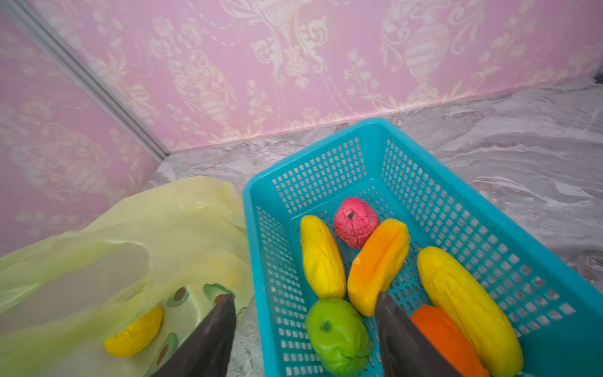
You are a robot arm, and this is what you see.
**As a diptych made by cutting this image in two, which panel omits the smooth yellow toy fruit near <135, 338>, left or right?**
right

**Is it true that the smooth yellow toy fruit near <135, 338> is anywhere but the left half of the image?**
no

